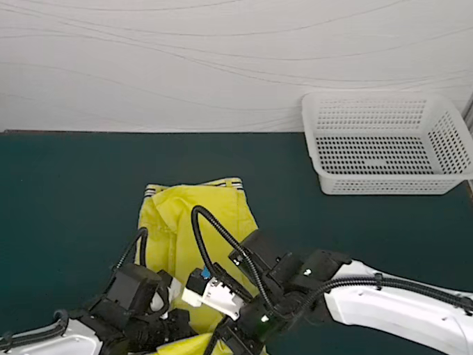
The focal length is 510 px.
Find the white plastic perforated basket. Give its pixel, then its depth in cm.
(419, 144), 121.4 cm
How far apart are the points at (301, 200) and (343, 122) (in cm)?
24.1
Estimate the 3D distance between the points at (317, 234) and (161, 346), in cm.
50.5
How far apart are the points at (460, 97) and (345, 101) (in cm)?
26.8
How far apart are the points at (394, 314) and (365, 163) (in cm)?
68.4
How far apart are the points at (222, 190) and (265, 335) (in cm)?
40.3
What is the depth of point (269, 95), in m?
1.18
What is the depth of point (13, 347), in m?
0.53
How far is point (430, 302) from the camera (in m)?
0.53
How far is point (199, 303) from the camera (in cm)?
74.7
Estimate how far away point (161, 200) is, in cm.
102.7
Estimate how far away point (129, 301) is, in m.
0.71
